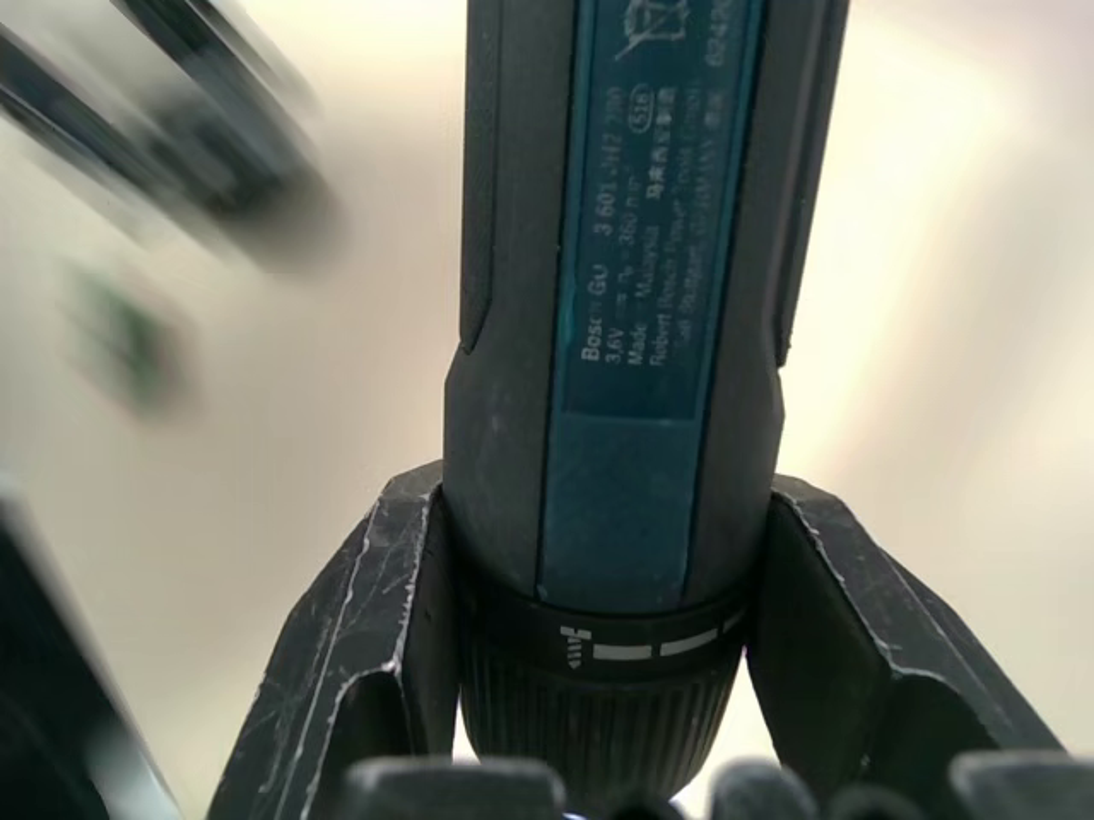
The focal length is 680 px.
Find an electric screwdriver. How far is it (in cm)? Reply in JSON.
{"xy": [643, 135], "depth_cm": 5.7}
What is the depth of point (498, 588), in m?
0.072
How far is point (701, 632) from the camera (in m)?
0.073
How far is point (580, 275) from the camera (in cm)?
6.0
